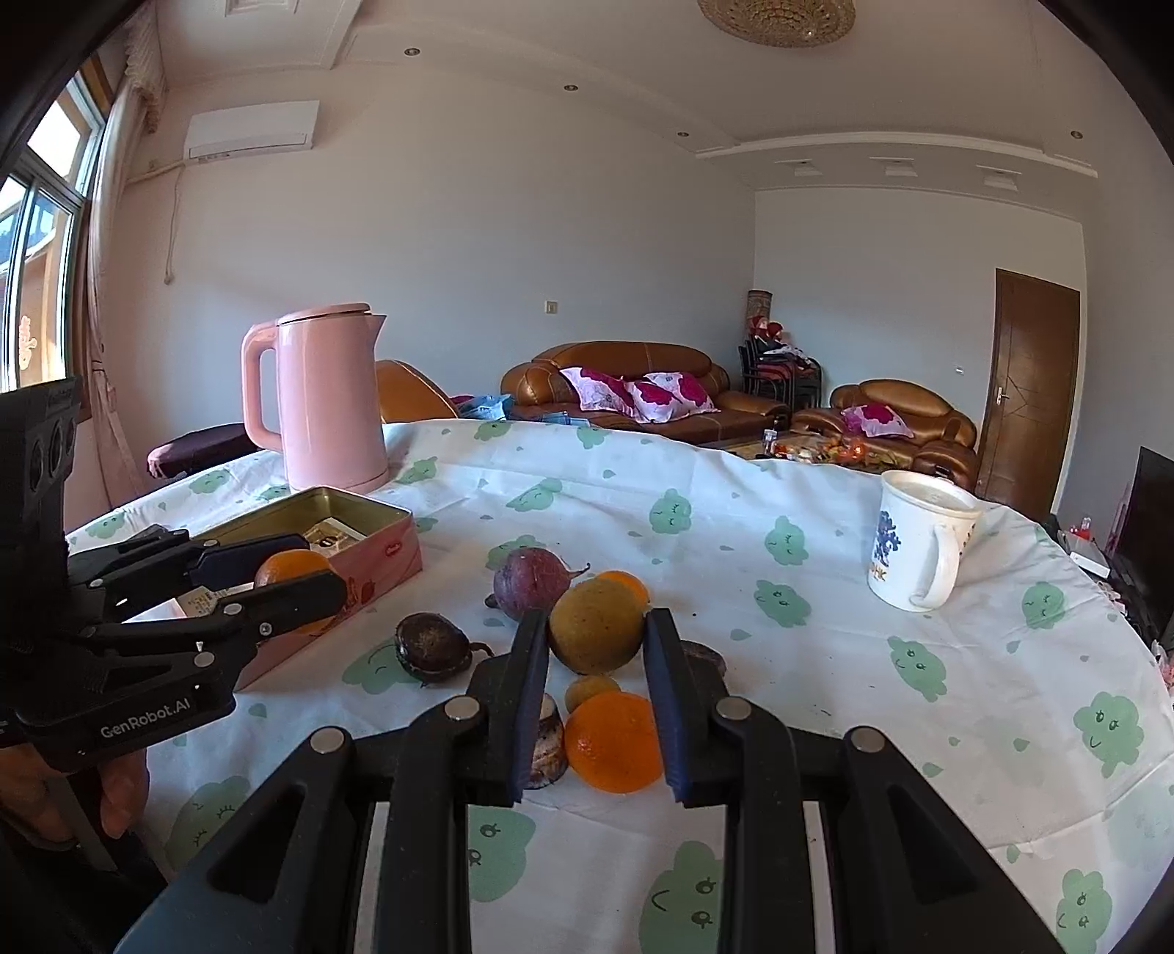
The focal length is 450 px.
From the camera's view, does putting your hand on the left side of the pink kettle and pushing move the pink kettle toward the dull yellow-brown round fruit at (x=596, y=621)? Answer: yes
If you crop this photo a little at a time from the bottom edge, which of the pink kettle or the dull yellow-brown round fruit at (x=596, y=621) gets cut off first? Answer: the dull yellow-brown round fruit
With y measured upward from the image's bottom edge, is the y of the pink kettle less than the y of the dull yellow-brown round fruit at (x=596, y=621)? Answer: no
If the pink kettle were packed so it is in the same image column as the dull yellow-brown round fruit at (x=596, y=621), would that mean pushing it left? Answer: no
If the camera moved only as far as the pink kettle is away, would it still fall short of the dull yellow-brown round fruit at (x=596, y=621)? Answer: no
